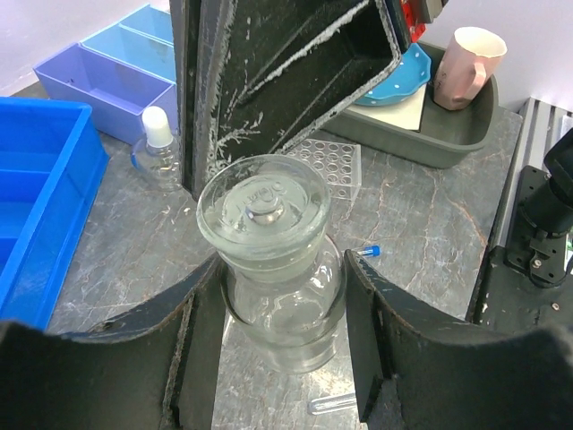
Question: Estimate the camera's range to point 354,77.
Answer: 0.116 m

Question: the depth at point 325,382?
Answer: 0.345 m

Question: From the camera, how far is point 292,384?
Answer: 0.341 m

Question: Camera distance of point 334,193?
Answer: 0.482 m

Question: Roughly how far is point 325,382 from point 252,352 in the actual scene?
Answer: 0.079 m

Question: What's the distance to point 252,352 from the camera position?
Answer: 0.354 m

